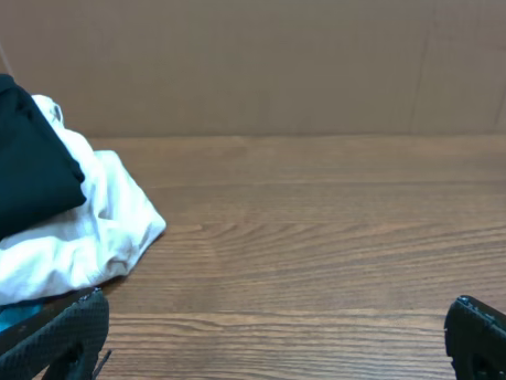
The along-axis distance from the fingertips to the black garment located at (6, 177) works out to 17.8 centimetres.
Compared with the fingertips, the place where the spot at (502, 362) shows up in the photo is lower.
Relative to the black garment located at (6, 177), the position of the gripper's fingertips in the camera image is lower.
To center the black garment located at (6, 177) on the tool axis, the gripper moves 21.3 centimetres left and 4.6 centimetres down.
